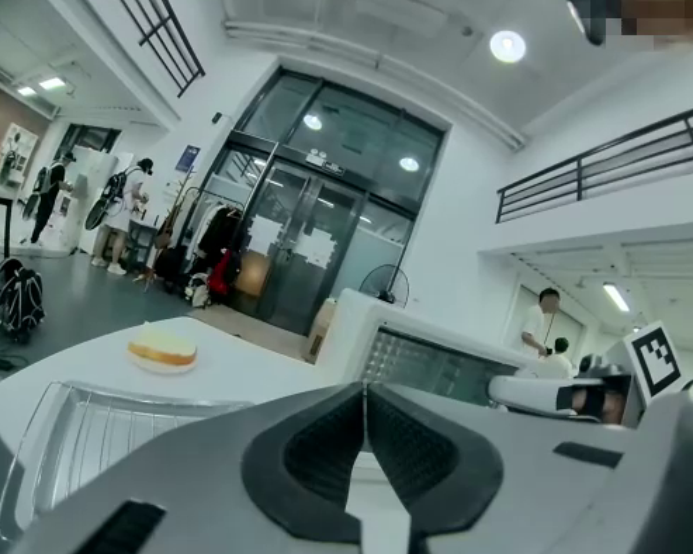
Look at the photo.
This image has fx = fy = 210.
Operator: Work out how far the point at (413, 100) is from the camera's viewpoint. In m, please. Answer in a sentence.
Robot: The point at (413, 100) lies at roughly 3.05 m from the camera.
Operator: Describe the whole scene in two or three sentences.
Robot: The dark jaws of a gripper fill the bottom of a tilted wide-angle view, with a slice of bread on a white plate and a wire rack on the white table to the left. Behind the table are tall glass doors, a rack of hanging clothes and a black fan. People stand in the background on both sides, and black railings run along the upper level.
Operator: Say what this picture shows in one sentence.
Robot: A gripper's-eye view shows a white table with a piece of bread on it, in a bright indoor space with glass doors and several people in the background.
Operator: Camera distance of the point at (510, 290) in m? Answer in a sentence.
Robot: The depth of the point at (510, 290) is 3.16 m.
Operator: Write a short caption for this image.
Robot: Gripper near bread on a white table
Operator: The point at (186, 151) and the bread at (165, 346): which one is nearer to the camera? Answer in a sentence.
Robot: Depth-wise, of the point at (186, 151) and the bread at (165, 346), the nearer is the bread at (165, 346).
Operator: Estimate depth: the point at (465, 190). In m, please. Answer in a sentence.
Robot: The z-distance from the camera to the point at (465, 190) is 3.12 m.
